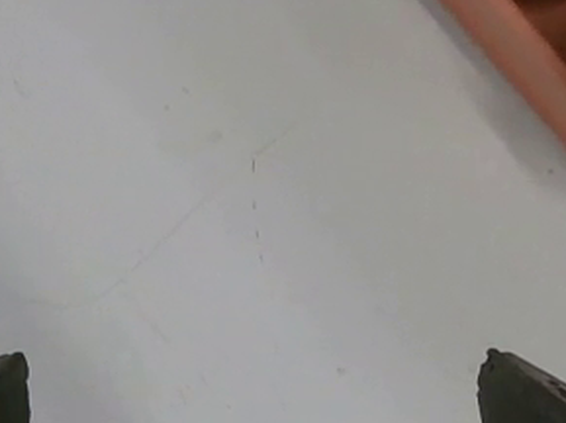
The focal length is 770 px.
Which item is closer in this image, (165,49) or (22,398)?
(22,398)

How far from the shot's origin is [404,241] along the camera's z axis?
15.44 inches

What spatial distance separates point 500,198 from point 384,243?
0.063 meters

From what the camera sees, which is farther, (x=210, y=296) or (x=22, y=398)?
(x=210, y=296)

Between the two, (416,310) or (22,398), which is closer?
(22,398)

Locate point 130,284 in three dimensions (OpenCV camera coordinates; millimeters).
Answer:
(-79, 38, 390)

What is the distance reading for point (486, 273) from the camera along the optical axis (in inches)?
15.45

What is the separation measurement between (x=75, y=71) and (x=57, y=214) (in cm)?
7.3

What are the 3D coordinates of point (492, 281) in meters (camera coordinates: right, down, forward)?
(0.107, 0.036, 0.393)

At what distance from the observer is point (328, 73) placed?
1.288ft

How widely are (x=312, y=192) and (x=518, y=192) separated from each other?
0.342ft

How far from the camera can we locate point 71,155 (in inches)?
15.37

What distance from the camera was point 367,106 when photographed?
0.393 meters

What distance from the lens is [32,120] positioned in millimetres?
390

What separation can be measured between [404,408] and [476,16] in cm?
19.8

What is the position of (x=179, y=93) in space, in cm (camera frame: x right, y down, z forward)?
(-5.3, -5.9, 39.2)

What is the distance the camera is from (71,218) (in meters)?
0.390

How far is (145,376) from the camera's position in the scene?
1.278 ft

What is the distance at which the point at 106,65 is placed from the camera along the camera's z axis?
39.1 centimetres

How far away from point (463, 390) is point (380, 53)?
0.580 ft

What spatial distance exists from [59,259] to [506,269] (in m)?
0.229
